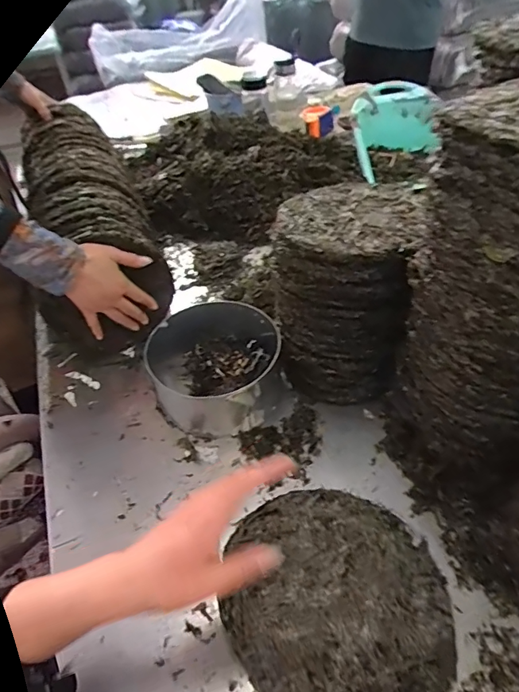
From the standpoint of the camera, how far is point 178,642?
0.461 metres

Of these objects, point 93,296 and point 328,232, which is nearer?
point 328,232

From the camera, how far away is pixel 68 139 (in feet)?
3.241

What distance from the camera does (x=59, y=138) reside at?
3.212 ft

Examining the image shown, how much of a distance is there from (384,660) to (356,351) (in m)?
0.328

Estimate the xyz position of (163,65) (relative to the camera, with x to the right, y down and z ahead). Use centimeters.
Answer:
(-40.3, -117.8, 191.6)

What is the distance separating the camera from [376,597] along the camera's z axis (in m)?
0.430

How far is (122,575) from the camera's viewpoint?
1.100 ft

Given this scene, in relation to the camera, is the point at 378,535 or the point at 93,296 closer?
the point at 378,535

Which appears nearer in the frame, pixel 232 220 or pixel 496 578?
pixel 496 578

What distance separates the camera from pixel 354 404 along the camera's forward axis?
660 millimetres

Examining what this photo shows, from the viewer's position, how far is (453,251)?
395 millimetres

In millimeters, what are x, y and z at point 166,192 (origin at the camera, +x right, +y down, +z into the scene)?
(-218, -362, 1076)

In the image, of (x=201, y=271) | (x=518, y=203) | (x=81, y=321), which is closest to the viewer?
(x=518, y=203)

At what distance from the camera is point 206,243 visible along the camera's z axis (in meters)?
1.012

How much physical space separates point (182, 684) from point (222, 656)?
0.043 metres

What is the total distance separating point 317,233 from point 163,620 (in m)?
0.461

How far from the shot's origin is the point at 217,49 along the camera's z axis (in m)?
1.904

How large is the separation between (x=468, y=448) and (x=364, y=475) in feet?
0.419

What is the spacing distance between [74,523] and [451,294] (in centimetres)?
51.0

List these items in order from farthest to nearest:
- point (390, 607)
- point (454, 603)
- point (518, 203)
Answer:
point (454, 603) → point (390, 607) → point (518, 203)

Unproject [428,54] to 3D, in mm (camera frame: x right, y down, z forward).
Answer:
(794, -1370, 2146)

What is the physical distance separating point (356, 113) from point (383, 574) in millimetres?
1102
